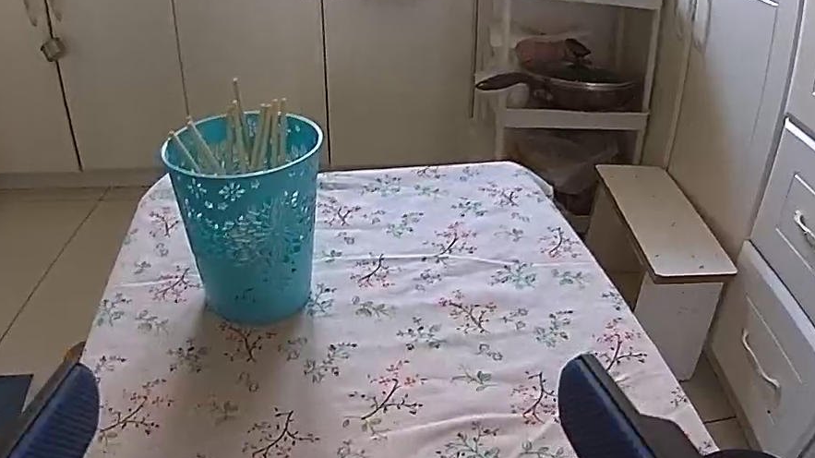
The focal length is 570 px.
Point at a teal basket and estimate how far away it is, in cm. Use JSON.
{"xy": [249, 228], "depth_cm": 43.8}
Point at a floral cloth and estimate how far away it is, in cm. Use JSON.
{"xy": [367, 450], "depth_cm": 37.5}
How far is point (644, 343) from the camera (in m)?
0.430
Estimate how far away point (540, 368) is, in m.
0.427
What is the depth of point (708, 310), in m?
0.806
